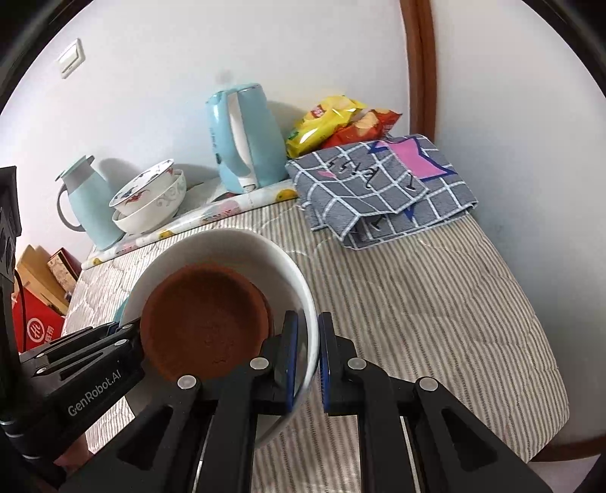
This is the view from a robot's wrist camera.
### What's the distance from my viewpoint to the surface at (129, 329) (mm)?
around 94 mm

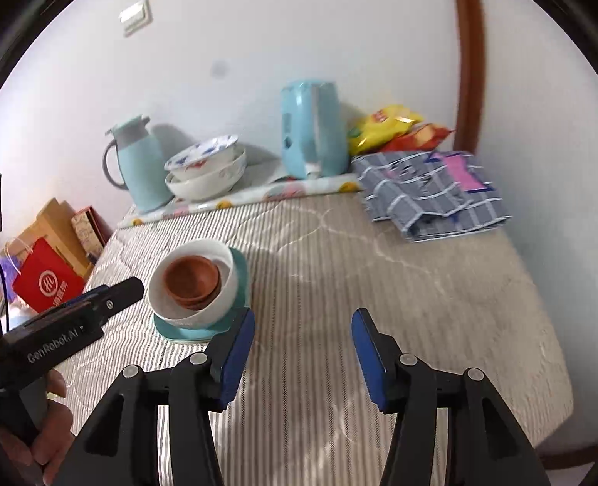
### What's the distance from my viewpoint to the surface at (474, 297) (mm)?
around 254 mm

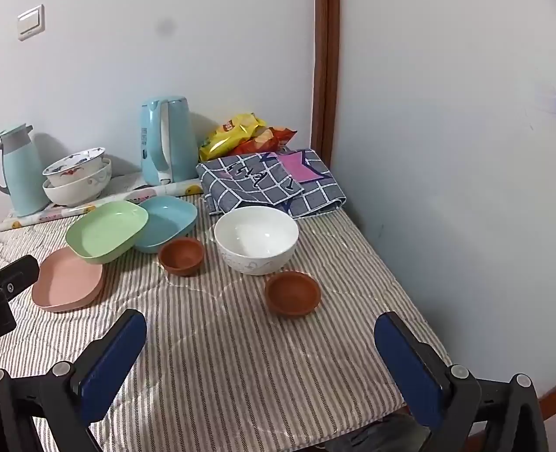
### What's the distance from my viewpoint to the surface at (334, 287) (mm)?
around 382 mm

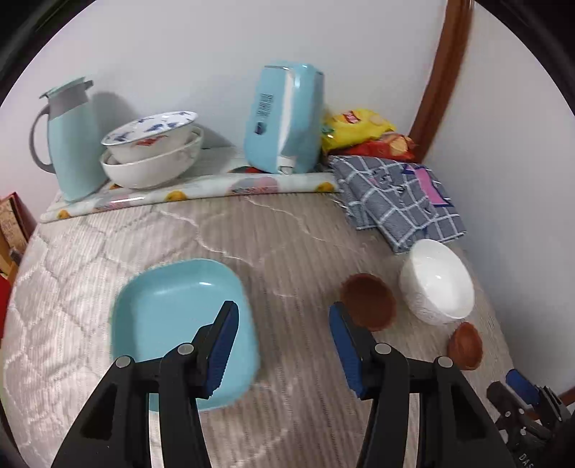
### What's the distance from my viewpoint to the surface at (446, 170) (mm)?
around 472 mm

